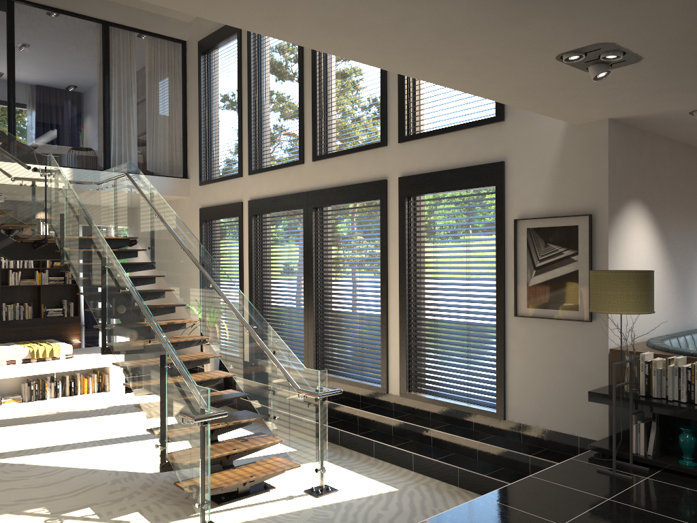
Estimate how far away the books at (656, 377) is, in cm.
456.0
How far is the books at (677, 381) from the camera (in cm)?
442.4
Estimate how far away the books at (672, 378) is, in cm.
447.0
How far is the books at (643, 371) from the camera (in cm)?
458.7
